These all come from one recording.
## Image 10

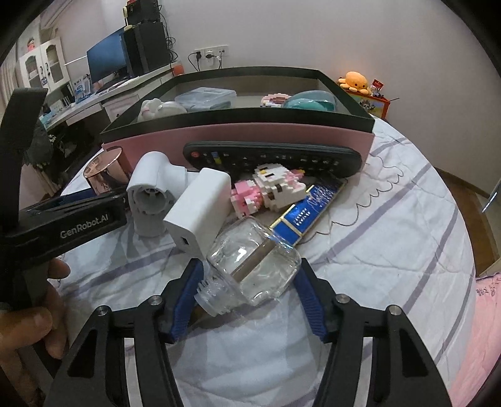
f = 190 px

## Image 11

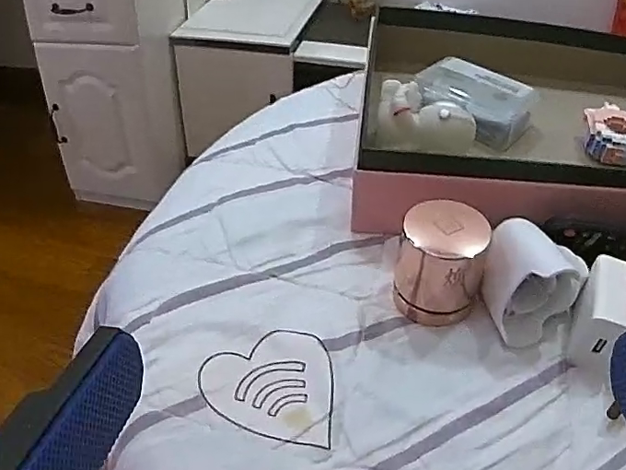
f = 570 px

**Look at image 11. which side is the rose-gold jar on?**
Right

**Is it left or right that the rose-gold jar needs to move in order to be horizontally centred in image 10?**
Right

